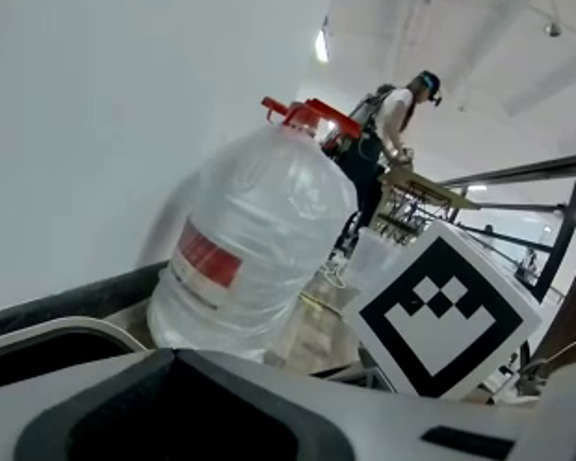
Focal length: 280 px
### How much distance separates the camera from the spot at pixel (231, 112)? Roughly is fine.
The depth is 60 centimetres.

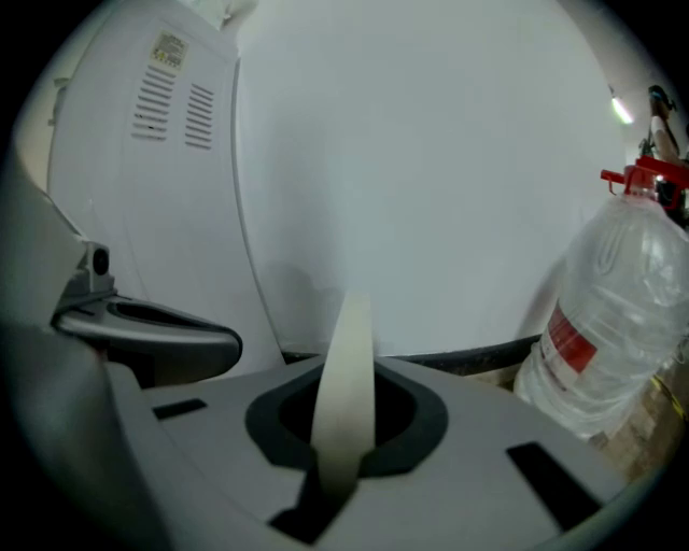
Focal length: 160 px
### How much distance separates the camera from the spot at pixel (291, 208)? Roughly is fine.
The depth is 26 centimetres.

